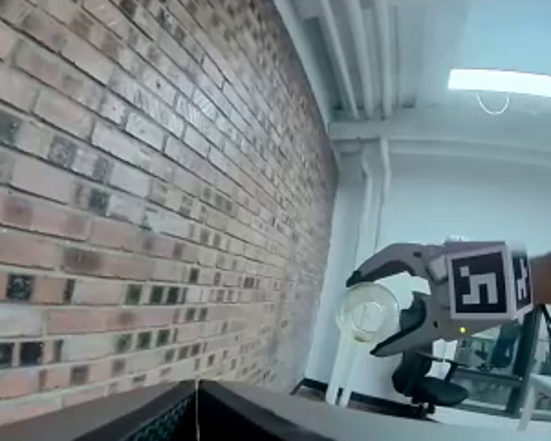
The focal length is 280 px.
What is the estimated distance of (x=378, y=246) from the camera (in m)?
2.70

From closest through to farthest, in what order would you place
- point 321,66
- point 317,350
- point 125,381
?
point 125,381 < point 321,66 < point 317,350

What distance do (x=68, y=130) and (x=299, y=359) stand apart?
2.55 m

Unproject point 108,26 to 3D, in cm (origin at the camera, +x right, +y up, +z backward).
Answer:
(-30.3, 39.8, -41.9)

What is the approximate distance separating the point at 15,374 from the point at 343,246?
2974 millimetres

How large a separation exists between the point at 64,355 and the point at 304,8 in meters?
2.00

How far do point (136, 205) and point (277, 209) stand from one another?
2.929 feet

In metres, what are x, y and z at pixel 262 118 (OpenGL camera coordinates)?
(-0.042, 0.427, -1.130)

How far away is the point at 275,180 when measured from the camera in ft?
4.28

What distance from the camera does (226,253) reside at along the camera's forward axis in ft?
3.07

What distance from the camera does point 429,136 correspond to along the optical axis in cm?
225.6

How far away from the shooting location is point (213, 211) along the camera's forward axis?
83.5 cm

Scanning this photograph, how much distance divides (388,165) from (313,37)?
4.351ft

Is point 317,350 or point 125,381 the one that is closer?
point 125,381

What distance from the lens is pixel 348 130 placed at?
2.43 metres

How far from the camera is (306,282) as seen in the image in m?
2.19

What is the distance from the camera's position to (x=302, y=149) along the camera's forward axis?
1.74 m

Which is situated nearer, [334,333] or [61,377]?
[61,377]

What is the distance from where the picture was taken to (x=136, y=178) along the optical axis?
0.53 metres

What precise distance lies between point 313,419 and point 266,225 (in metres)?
1.19

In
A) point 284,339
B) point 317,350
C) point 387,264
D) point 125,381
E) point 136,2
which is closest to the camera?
point 387,264

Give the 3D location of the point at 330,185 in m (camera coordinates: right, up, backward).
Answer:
(0.544, 0.342, -2.792)
